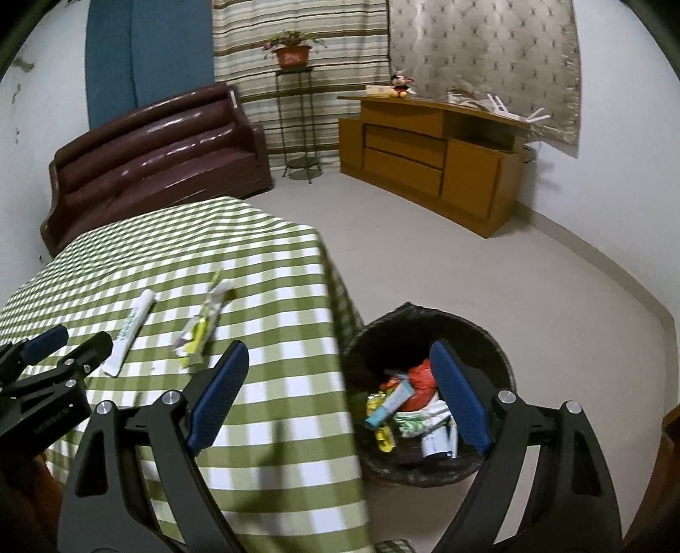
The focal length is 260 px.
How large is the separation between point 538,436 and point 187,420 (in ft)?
0.362

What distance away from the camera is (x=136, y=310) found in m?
0.189

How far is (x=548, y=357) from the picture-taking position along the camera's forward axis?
698mm

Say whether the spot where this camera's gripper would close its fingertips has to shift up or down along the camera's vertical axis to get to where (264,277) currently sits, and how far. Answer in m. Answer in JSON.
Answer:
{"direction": "up", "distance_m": 0.036}

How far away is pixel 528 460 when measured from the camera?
458 mm

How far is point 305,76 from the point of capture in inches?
61.58

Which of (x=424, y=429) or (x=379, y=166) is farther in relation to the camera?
(x=379, y=166)

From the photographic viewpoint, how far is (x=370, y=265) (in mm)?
1128

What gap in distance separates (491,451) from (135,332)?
0.258m

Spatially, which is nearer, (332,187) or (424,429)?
(424,429)

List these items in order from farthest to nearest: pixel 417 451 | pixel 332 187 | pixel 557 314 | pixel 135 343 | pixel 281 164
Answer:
pixel 281 164
pixel 332 187
pixel 557 314
pixel 417 451
pixel 135 343

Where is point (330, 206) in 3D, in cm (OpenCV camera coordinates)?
(-5.8, -42.2, 155.9)

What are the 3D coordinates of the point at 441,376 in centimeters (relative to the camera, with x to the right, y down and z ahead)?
(4.2, 4.1, 9.8)

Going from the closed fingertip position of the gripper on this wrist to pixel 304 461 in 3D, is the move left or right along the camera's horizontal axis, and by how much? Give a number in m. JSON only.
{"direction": "left", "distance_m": 0.020}

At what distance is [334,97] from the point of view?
1748mm

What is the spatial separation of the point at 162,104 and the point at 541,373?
2750 millimetres

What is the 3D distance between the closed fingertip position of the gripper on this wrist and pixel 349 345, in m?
0.162

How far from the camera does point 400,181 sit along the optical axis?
1.540 meters

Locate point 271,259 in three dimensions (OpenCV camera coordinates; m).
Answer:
(-0.065, -0.016, 0.244)

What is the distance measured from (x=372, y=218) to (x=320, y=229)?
0.978 ft

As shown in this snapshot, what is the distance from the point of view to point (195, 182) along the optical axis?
56.61 inches

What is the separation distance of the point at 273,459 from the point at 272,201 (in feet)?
5.679

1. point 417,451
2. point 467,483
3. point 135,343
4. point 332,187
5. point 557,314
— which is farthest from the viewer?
point 332,187

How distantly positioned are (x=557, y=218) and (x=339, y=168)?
5.662 ft

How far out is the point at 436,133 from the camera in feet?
3.714

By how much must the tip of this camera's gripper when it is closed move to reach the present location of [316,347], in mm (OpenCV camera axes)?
(-17, 10, 37)

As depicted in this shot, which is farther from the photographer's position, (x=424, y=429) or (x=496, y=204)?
(x=496, y=204)
